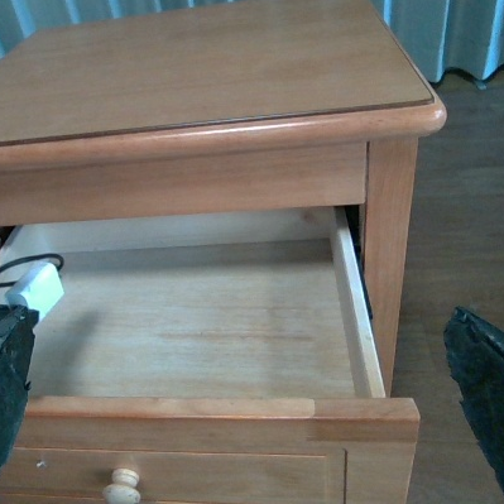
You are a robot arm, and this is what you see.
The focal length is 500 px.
Specify the displacement of the fingertips to the round knob, resolved along the gripper's left-right, up-down and forward-back axes.
4.7 centimetres to the left; 25.2 centimetres down; 12.1 centimetres forward
At what distance from the camera does the drawer @ (205, 359) appear?
Approximately 44.4 centimetres
In the gripper frame, how far must I translate up or down so I'm aligned with the drawer @ (205, 359)?
26.9 centimetres down
